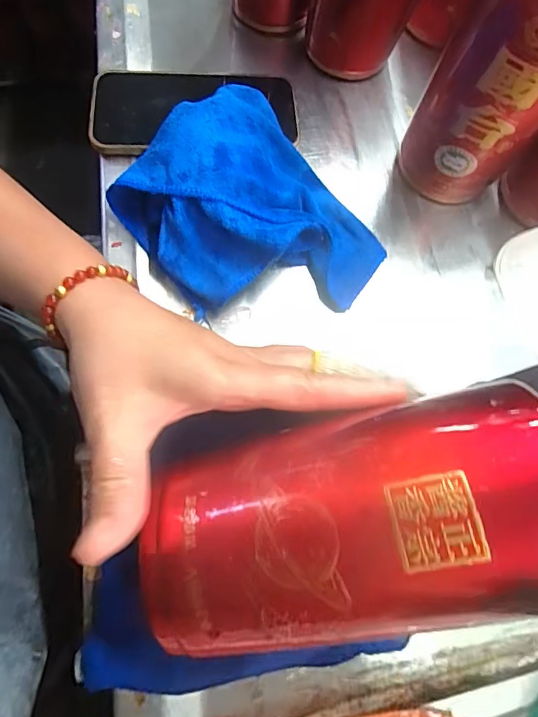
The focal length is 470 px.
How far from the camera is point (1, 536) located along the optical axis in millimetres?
231

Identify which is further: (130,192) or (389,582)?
(130,192)

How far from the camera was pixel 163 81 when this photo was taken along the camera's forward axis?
34.2cm

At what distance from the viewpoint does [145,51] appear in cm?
35.9

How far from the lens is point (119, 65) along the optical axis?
13.60 inches

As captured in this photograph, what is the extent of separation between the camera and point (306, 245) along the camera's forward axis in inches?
12.59

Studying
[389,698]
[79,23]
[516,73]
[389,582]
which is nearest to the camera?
[389,582]

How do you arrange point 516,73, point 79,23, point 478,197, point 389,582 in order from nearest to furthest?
point 389,582
point 516,73
point 478,197
point 79,23

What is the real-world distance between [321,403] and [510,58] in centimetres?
20.0

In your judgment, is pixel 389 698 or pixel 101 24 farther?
pixel 101 24

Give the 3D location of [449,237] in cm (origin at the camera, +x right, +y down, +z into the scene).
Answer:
(13.8, -10.1, 35.2)

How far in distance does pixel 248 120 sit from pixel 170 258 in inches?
4.34

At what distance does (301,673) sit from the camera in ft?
0.94

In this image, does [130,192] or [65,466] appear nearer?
[130,192]

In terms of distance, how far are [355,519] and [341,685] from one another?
0.15m

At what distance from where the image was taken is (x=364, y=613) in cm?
19.1

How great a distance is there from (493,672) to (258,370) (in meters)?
0.21

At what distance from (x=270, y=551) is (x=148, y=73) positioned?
1.154ft

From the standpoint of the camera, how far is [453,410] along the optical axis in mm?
204

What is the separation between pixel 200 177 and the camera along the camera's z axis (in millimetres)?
281

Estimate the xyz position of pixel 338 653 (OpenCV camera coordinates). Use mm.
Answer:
(35, 141, 275)

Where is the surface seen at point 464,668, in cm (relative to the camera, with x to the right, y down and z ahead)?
(10.3, 15.6, 29.1)

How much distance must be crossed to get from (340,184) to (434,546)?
0.947 ft
